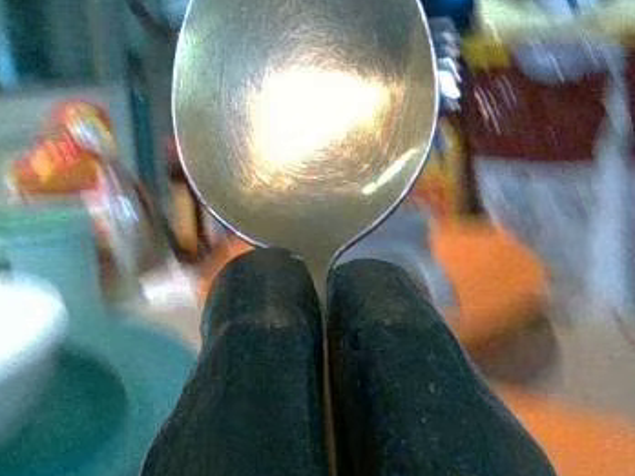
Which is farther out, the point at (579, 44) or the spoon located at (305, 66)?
Of the pair the point at (579, 44) and the spoon located at (305, 66), the one farther out is the point at (579, 44).
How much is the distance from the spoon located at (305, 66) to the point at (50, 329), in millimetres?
The spoon located at (305, 66) and the point at (50, 329) are 202 mm apart.
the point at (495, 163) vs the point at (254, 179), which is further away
Of the point at (495, 163) and the point at (254, 179), the camera is farther from the point at (495, 163).
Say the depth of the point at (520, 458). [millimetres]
The picture puts the point at (520, 458) at a depth of 61 mm.
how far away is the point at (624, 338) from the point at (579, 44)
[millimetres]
The point at (579, 44) and the point at (624, 338) sit about 174 mm from each other.
